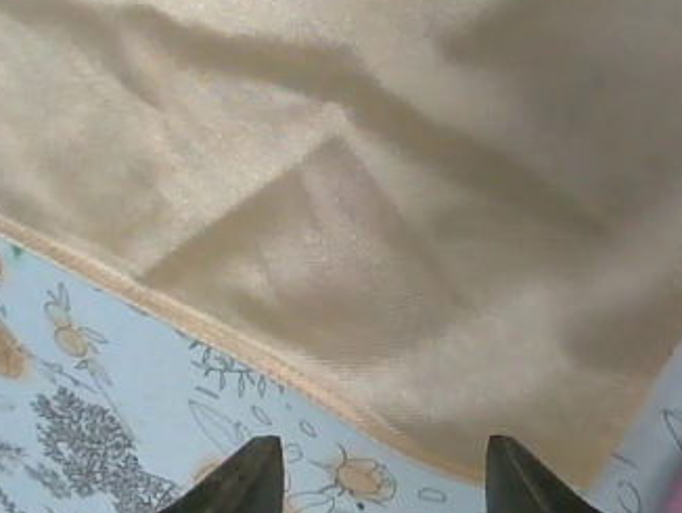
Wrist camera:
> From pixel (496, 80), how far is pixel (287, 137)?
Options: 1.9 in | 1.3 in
1.9 in
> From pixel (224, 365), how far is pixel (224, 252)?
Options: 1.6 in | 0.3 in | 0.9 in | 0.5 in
1.6 in
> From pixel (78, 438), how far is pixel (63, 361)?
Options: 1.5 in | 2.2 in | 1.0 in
1.5 in
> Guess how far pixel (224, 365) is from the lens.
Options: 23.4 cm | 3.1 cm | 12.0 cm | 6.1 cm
23.4 cm
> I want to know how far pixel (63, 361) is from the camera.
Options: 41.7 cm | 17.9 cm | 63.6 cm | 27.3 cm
27.3 cm
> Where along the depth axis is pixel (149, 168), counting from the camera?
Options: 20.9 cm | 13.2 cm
20.9 cm
